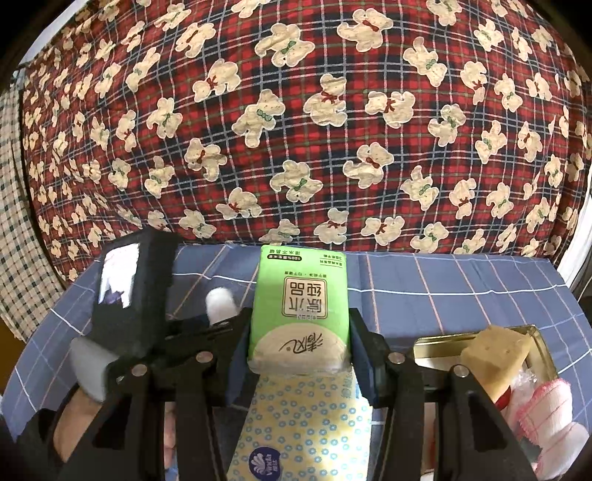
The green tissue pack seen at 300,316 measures 4.6 centimetres across.
